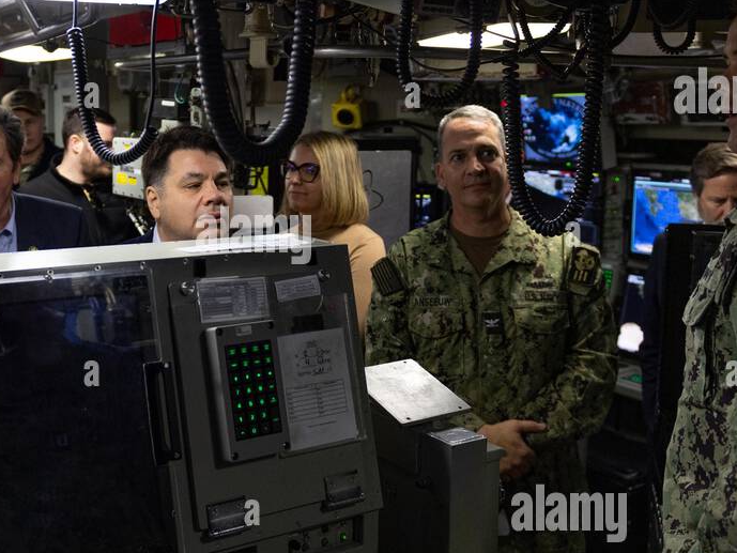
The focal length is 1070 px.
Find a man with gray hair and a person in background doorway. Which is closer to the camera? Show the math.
Man with gray hair: pixel (507, 367), depth ≈ 246.9 cm
Person in background doorway: pixel (712, 208), depth ≈ 292.5 cm
Compare the depths: 246.9 < 292.5
Closer to the camera: man with gray hair
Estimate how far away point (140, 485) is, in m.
1.507
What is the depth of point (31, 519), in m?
1.434
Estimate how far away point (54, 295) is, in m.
1.471
